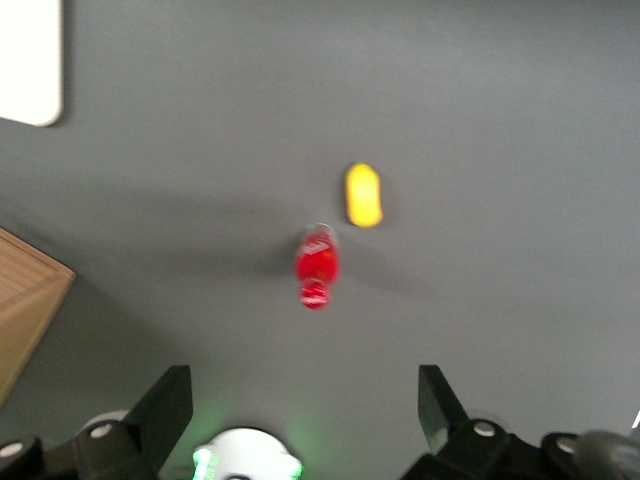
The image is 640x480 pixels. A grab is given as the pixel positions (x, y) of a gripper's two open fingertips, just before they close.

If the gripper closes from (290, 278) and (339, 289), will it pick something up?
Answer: Yes

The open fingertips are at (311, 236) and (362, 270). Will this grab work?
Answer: No

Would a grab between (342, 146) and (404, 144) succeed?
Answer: No

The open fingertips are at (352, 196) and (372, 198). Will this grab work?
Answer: No

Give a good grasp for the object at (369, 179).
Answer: [[340, 195], [382, 192]]

